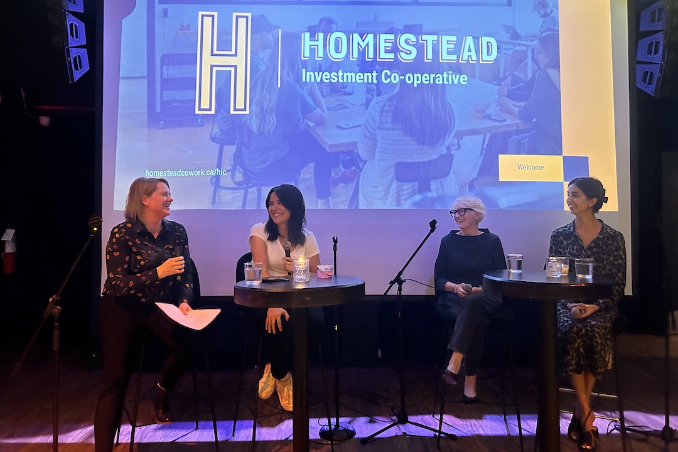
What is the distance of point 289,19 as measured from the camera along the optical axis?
11.0ft

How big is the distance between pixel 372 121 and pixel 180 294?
6.21 feet

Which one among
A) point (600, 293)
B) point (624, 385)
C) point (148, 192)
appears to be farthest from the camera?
point (624, 385)

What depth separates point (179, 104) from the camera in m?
3.32

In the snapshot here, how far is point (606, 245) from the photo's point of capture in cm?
263

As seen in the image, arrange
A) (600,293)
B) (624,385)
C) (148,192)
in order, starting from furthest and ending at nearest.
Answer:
(624,385), (148,192), (600,293)

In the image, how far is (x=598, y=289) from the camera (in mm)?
1845

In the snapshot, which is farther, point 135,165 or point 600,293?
point 135,165

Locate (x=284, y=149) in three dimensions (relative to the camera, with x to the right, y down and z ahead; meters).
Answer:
(-0.42, -0.59, 3.32)

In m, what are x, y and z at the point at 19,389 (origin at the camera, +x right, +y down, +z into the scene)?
(-2.31, 1.18, 3.14)

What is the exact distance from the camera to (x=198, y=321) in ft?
7.20

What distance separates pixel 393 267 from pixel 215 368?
1714 mm

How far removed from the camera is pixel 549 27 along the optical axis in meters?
3.43

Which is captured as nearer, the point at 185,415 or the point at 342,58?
the point at 185,415

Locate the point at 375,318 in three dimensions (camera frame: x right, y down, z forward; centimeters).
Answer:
(30, 77, 362)

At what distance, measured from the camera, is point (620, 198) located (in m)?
3.37

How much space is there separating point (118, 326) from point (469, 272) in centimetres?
217

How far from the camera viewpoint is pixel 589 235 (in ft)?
8.91

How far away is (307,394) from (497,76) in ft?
9.14

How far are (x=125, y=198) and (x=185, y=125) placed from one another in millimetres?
728

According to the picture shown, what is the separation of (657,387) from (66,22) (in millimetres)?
4965

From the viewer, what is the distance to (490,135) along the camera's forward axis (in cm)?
337

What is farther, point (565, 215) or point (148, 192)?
point (565, 215)
